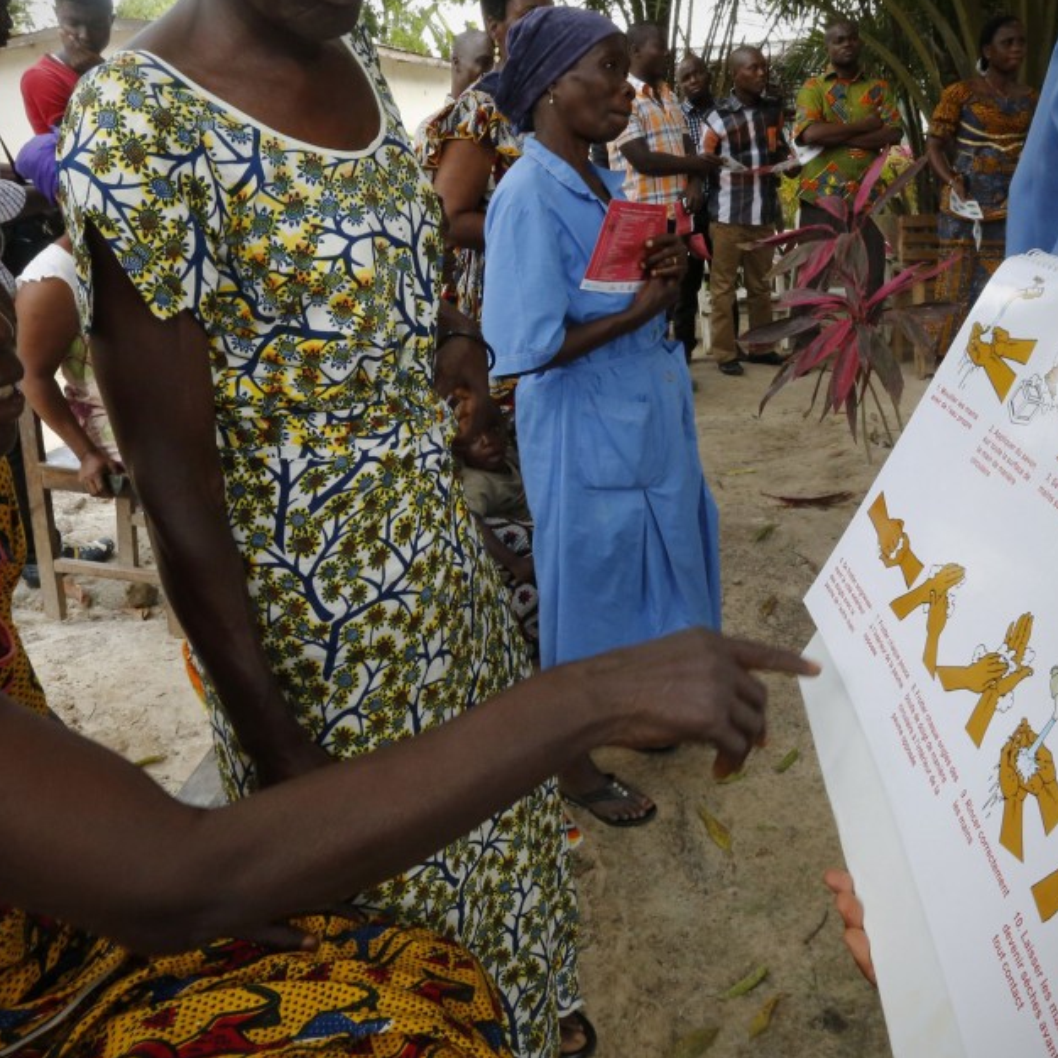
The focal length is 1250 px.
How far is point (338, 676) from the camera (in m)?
1.502
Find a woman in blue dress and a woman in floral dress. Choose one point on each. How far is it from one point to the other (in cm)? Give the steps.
Woman in blue dress: at (590, 364), depth: about 243.3 cm
Woman in floral dress: at (482, 137), depth: about 314.2 cm
Difference in the image plane: about 68.5 cm
Depth difference = 314.2 - 243.3 = 70.9 cm
Distance = sqrt(difference in the image plane^2 + depth difference^2) = sqrt(68.5^2 + 70.9^2) = 98.6 cm
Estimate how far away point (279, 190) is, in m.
1.395
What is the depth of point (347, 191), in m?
1.430
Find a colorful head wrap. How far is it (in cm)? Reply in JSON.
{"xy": [545, 54], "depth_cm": 239.6}
